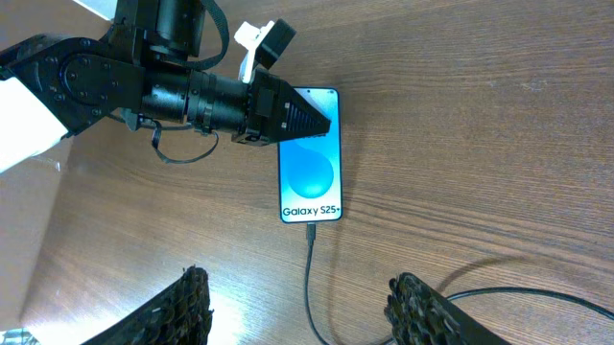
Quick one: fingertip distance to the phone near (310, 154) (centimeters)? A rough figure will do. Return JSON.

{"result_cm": 26}

